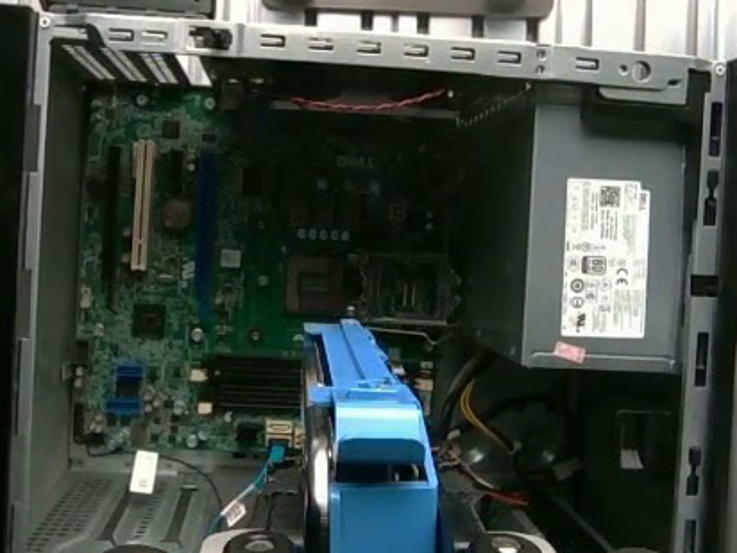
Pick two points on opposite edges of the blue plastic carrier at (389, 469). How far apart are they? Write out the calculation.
Physical size ~ 2.1 cm
Endpoints: (328, 477), (433, 464)
Size in the image = sqrt((433 - 328)**2 + (477 - 464)**2) = 106 px
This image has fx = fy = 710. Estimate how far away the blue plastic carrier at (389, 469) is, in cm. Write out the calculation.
Depth = focal length * physical size / size in the image = 710 * 2.1 / 106 = 14.1 cm
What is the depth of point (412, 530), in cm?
13.4
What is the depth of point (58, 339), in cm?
44.0
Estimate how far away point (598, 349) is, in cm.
34.6
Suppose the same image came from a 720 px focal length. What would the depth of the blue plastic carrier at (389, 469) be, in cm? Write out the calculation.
Depth = focal length * physical size / size in the image = 720 * 2.1 / 106 = 14.3 cm
